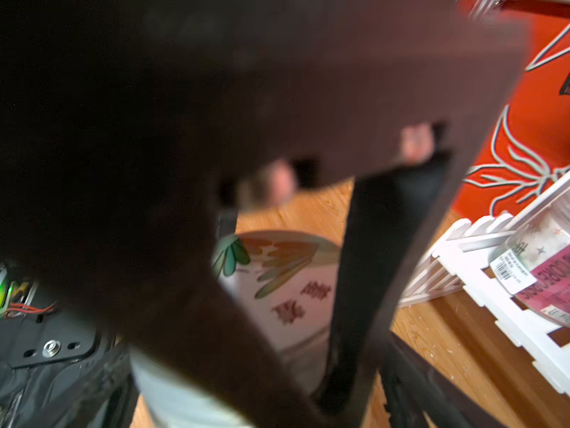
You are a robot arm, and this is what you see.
Prompt: Can you tell if the spot at pixel x=455, y=350 is closer to the camera than the spot at pixel x=534, y=301? Answer yes or no.
Response: No

Prompt: Can you tell if the spot at pixel x=461, y=344 is closer to the camera than the spot at pixel x=147, y=387? Answer yes or no.
Response: No

Prompt: Can you tell if the spot at pixel x=490, y=363 is closer to the camera than the spot at pixel x=471, y=291? Answer yes or no.
Response: No

Prompt: I want to know how far the spot at pixel x=521, y=165 is from the camera. I need it in meters. Leave out the unit.
Response: 0.544

Prompt: What is the Euclidean distance between the spot at pixel x=455, y=350 and the spot at pixel x=147, y=387? I need it in meters. Leave out the unit.
Response: 0.416

